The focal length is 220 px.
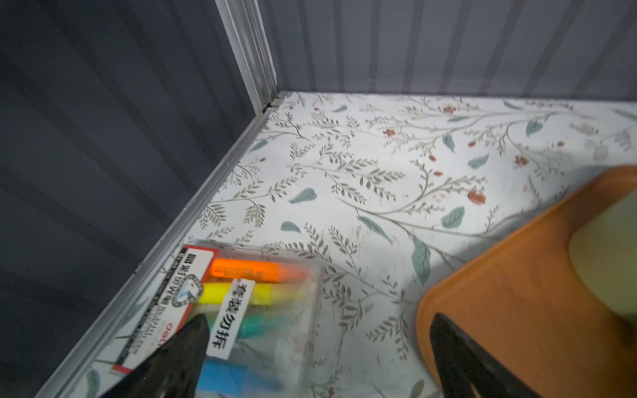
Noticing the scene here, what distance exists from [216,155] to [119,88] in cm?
14.7

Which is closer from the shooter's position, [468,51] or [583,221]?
[583,221]

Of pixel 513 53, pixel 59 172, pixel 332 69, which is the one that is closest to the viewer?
pixel 59 172

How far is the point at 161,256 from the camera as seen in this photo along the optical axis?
263 millimetres

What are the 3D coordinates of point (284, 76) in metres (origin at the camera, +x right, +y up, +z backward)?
(-0.068, 0.225, -0.438)

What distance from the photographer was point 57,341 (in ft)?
0.702

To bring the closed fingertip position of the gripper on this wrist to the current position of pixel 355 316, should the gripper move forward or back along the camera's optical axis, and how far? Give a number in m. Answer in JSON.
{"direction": "forward", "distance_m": 0.076}

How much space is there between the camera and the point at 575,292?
160 mm

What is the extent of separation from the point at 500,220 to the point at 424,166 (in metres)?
0.085

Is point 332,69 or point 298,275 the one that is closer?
point 298,275

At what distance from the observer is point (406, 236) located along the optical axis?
20.4 centimetres

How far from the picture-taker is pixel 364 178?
0.254m

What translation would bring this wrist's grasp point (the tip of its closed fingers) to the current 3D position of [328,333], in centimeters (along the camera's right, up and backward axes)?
(0.8, -4.2, -7.1)

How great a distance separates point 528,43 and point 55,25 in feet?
1.679

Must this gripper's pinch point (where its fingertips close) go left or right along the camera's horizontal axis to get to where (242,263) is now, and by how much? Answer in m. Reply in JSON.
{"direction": "left", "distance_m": 0.064}

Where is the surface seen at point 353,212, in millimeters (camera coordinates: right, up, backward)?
(35, -12, -228)

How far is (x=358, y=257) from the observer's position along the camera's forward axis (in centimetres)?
19.8

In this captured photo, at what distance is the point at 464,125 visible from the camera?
0.285 m

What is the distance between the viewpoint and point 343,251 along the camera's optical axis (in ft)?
0.666

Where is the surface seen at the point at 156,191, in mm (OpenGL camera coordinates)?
(-208, 10, -286)

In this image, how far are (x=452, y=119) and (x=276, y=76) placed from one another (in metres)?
0.327

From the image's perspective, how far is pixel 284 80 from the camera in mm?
443

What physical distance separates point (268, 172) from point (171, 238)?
15.2cm

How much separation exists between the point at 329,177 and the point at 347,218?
0.192ft

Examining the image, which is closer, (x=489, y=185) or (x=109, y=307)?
(x=489, y=185)

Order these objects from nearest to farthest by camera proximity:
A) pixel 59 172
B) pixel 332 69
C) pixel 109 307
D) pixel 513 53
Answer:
pixel 59 172
pixel 109 307
pixel 513 53
pixel 332 69

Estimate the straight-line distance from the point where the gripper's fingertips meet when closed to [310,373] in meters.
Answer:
0.084
